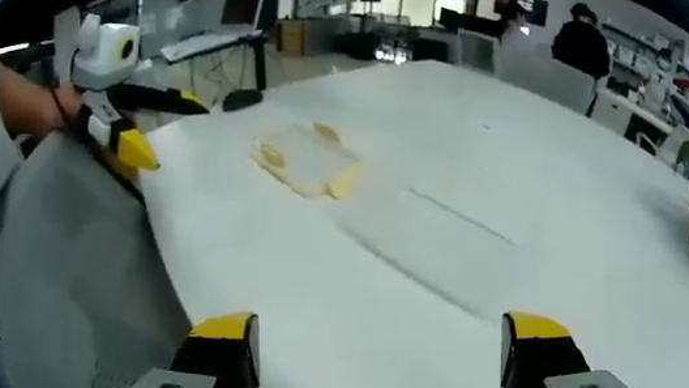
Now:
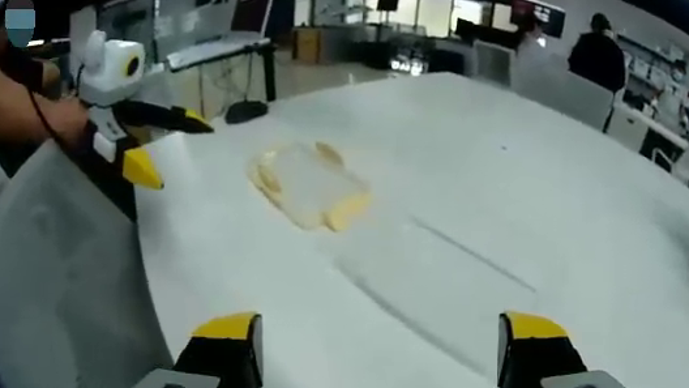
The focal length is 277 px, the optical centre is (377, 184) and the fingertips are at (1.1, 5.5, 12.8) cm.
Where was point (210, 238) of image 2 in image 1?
[218, 210]
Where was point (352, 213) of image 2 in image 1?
[351, 183]
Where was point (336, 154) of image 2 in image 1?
[333, 133]
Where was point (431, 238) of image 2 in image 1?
[425, 204]
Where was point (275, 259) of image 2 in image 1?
[283, 224]
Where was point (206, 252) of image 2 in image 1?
[216, 223]
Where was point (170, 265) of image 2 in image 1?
[180, 238]
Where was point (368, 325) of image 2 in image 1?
[373, 277]
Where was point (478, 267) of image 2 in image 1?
[470, 229]
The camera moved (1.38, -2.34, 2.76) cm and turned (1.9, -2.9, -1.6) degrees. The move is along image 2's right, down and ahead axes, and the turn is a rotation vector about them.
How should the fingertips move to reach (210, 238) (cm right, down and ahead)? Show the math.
Same point in image 1: (218, 210)
Lens distortion: too large to triangulate
Estimated depth ≈ 26.1 cm
Right of the camera ≈ -18.3 cm
Down from the camera ≈ 6.0 cm
From the fingertips = (right, down, depth) - fingertips = (-18.3, 6.0, 26.1) - (1.1, 5.5, 12.8) = (-19.4, 0.5, 13.3) cm
Between the fingers? no
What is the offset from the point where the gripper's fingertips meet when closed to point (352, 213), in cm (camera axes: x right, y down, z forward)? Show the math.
Same point in image 1: (351, 183)
Lens distortion: small
Without the rotation = (351, 183) rotated by (-1.9, 2.9, 1.6) degrees = (365, 192)
Disparity in y = 192 - 213 = -21 px
Pixels from centre = 192 - 184 = 8 px
Depth = (focal length · move down - pixels from centre · move ahead) / disparity = (277 · (-2.34) - 8 · 2.76) / (-21) = (-648.18 - 22.08) / (-21) = -670.26 / (-21) = 31.9 cm
Right of the camera = (x - centre x) · depth / focal length = (352 - 377) · 31.9 / 277 = -2.9 cm
Down from the camera = (y - centre y) · depth / focal length = (213 - 184) · 31.9 / 277 = 3.3 cm
From the fingertips = (right, down, depth) - fingertips = (-2.9, 3.3, 31.9) - (1.1, 5.5, 12.8) = (-4.0, -2.2, 19.1) cm
Between the fingers? no
